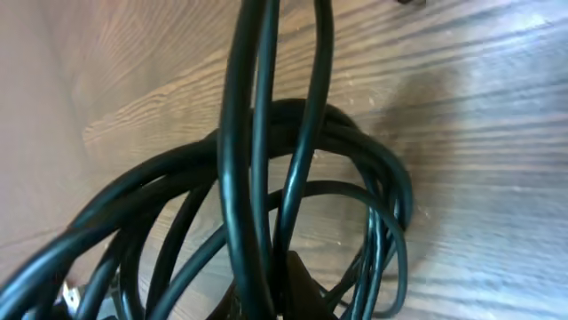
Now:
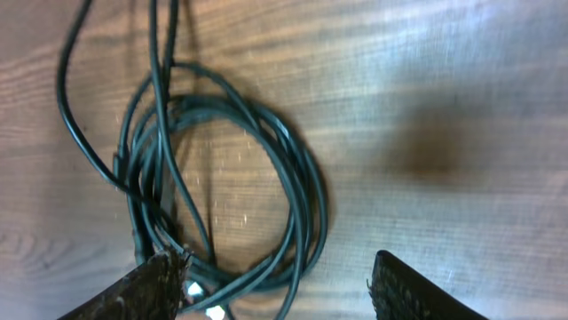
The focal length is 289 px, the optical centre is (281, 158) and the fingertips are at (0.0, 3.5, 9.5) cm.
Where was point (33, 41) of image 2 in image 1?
[207, 48]
